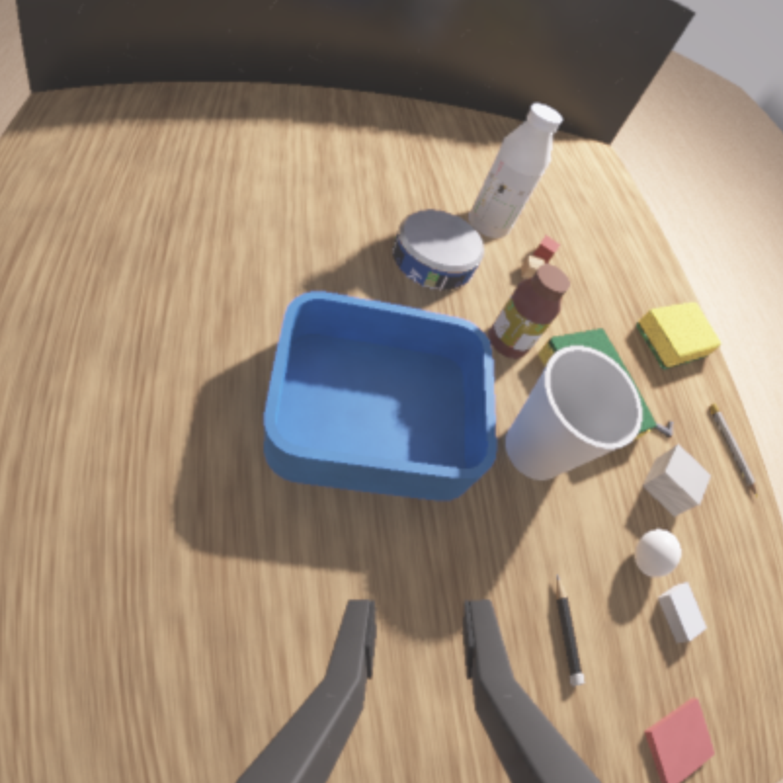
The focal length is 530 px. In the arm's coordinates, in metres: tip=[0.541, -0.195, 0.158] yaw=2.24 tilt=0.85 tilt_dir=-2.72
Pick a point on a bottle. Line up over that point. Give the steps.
Bottle: pixel (530, 311)
Spot straight below the gripper: (323, 650)
Gap right in the picture ~ 0.142 m
Gap up in the picture ~ 0.261 m
Picture right, in the arm's axes = (cos(yaw), sin(yaw)) = (cos(2.24), sin(2.24)) = (-0.620, 0.784)
Picture up, in the arm's axes = (-sin(yaw), cos(yaw)) = (-0.784, -0.620)
Move = gap right * picture right + gap up * picture up = 0.142 * (-0.620, 0.784) + 0.261 * (-0.784, -0.620) = (-0.293, -0.050) m
New position = tip + move = (0.541, -0.195) + (-0.293, -0.050) = (0.248, -0.245) m
Length of the move = sqrt((-0.293)**2 + (-0.050)**2) = 0.297 m
Lined up to begin with (within 0.02 m)? 0.297 >= 0.02, so no
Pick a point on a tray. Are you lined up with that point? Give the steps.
Tray: pixel (379, 399)
Spot straight below the gripper: (323, 650)
Gap right in the picture ~ 0.032 m
Gap up in the picture ~ 0.193 m
Picture right, in the arm's axes = (cos(yaw), sin(yaw)) = (cos(2.24), sin(2.24)) = (-0.620, 0.784)
Picture up, in the arm's axes = (-sin(yaw), cos(yaw)) = (-0.784, -0.620)
Move = gap right * picture right + gap up * picture up = 0.032 * (-0.620, 0.784) + 0.193 * (-0.784, -0.620) = (-0.171, -0.095) m
New position = tip + move = (0.541, -0.195) + (-0.171, -0.095) = (0.370, -0.290) m
Length of the move = sqrt((-0.171)**2 + (-0.095)**2) = 0.196 m
Lined up (within 0.02 m)? 0.196 >= 0.02, so no
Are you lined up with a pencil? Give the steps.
Pencil: pixel (569, 635)
Spot straight below the gripper: (323, 650)
Gap right in the picture ~ 0.181 m
Gap up in the picture ~ 0.011 m
Picture right, in the arm's axes = (cos(yaw), sin(yaw)) = (cos(2.24), sin(2.24)) = (-0.620, 0.784)
Picture up, in the arm's axes = (-sin(yaw), cos(yaw)) = (-0.784, -0.620)
Move = gap right * picture right + gap up * picture up = 0.181 * (-0.620, 0.784) + 0.011 * (-0.784, -0.620) = (-0.121, 0.135) m
New position = tip + move = (0.541, -0.195) + (-0.121, 0.135) = (0.420, -0.060) m
Length of the move = sqrt((-0.121)**2 + 0.135**2) = 0.181 m
Lined up (within 0.02 m)? 0.181 >= 0.02, so no
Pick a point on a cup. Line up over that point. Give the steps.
Cup: pixel (584, 405)
Spot straight below the gripper: (323, 650)
Gap right in the picture ~ 0.192 m
Gap up in the picture ~ 0.190 m
Picture right, in the arm's axes = (cos(yaw), sin(yaw)) = (cos(2.24), sin(2.24)) = (-0.620, 0.784)
Picture up, in the arm's axes = (-sin(yaw), cos(yaw)) = (-0.784, -0.620)
Move = gap right * picture right + gap up * picture up = 0.192 * (-0.620, 0.784) + 0.190 * (-0.784, -0.620) = (-0.268, 0.033) m
New position = tip + move = (0.541, -0.195) + (-0.268, 0.033) = (0.273, -0.162) m
Length of the move = sqrt((-0.268)**2 + 0.033**2) = 0.270 m
Lined up to begin with (within 0.02 m)? 0.270 >= 0.02, so no
